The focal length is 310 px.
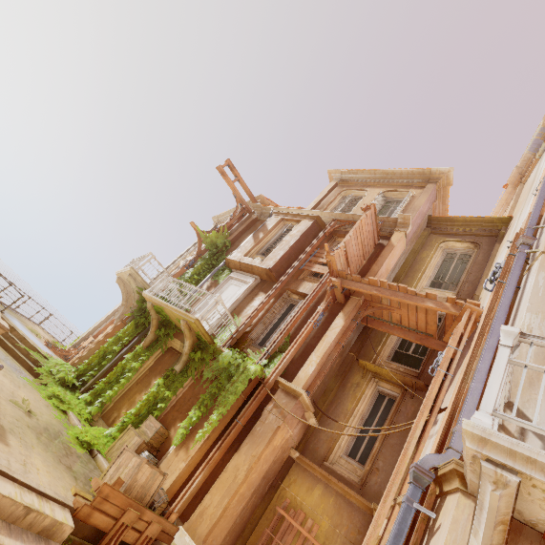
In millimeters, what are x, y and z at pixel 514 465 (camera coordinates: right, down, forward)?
(1747, 1396, 2216)

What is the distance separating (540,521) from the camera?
2497 mm

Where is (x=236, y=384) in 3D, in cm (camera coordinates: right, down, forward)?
(-109, 335, 901)

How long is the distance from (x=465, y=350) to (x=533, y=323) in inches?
191

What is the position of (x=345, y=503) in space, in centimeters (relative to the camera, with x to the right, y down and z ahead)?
(184, 590, 768)

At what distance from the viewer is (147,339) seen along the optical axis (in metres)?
11.8

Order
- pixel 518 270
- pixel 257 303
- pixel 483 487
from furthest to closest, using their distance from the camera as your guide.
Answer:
1. pixel 257 303
2. pixel 518 270
3. pixel 483 487

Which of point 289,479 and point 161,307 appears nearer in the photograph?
point 289,479

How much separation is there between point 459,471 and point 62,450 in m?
7.96

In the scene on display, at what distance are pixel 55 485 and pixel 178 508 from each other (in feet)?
10.4

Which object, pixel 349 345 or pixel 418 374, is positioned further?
pixel 349 345

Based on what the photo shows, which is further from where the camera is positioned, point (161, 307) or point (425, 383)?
point (161, 307)

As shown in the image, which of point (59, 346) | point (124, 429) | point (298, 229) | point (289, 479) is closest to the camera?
point (289, 479)

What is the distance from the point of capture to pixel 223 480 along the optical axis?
736cm

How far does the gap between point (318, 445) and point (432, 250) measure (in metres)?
9.74

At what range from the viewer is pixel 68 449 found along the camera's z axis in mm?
7152

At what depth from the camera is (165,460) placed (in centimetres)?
818

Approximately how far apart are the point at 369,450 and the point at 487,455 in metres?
7.88

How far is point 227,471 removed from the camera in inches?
295

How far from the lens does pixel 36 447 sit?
5939 millimetres

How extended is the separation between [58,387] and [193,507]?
659 cm

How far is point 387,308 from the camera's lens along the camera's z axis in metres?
10.3

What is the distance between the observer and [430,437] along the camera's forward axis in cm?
727
